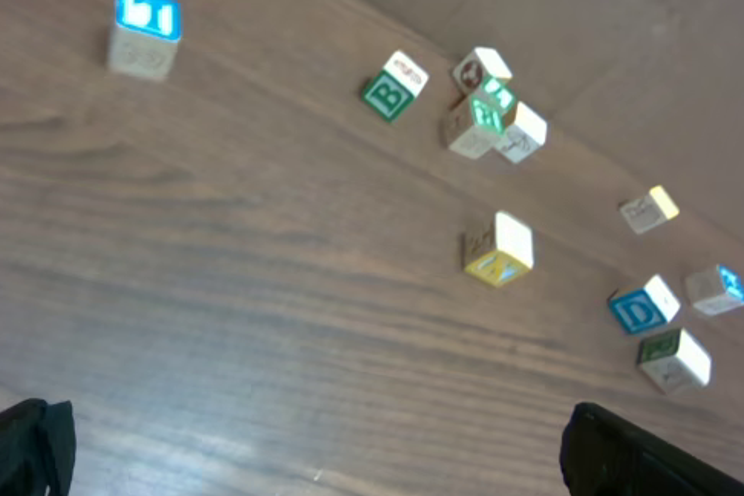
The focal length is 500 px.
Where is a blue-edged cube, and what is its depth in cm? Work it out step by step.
Location: (645, 306)
Opposite edges: (617, 317), (672, 294)
Size in pixels = √((672 - 617)² + (317 - 294)²) = 60 px
Physical size ≈ 4.2 cm
Depth = focal length × physical size / size in pixels = 500 × 4.2 / 60 = 35.0 cm
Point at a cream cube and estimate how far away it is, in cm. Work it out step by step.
Location: (675, 360)
Opposite edges: (668, 331), (680, 389)
Size in pixels = √((680 - 668)² + (389 - 331)²) = 59 px
Physical size ≈ 4.2 cm
Depth = focal length × physical size / size in pixels = 500 × 4.2 / 59 = 35.6 cm
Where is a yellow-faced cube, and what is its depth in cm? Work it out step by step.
Location: (499, 247)
Opposite edges: (469, 274), (530, 229)
Size in pixels = √((530 - 469)² + (274 - 229)²) = 76 px
Physical size ≈ 4.8 cm
Depth = focal length × physical size / size in pixels = 500 × 4.8 / 76 = 31.6 cm
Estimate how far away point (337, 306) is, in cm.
26.2
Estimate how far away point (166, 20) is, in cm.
25.5
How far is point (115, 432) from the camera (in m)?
0.186
